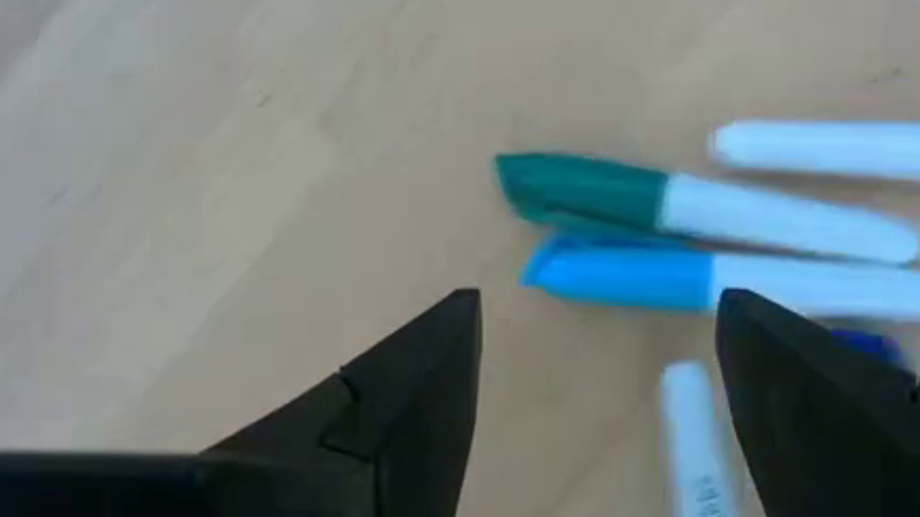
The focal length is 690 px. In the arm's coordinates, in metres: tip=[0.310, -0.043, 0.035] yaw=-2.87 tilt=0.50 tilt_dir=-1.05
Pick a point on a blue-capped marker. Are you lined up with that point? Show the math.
Blue-capped marker: at (617, 273)
Spot straight below the gripper: (590, 310)
Offset right in the picture ≈ 0.006 m
Offset up in the picture ≈ 0.008 m
Picture right, in the arm's axes = (cos(yaw), sin(yaw)) = (cos(-2.87), sin(-2.87)) = (-0.963, -0.268)
Picture up, in the arm's axes = (-sin(yaw), cos(yaw)) = (0.268, -0.963)
Move = offset right * picture right + offset up * picture up = 0.006 * (-0.963, -0.268) + 0.008 * (0.268, -0.963) = (-0.004, -0.009) m
New position = tip + move = (0.310, -0.043) + (-0.004, -0.009) = (0.306, -0.052) m
Length of the move = sqrt((-0.004)^2 + (-0.009)^2) = 0.010 m
Lined up (within 0.02 m)? 0.010 < 0.02, so yes
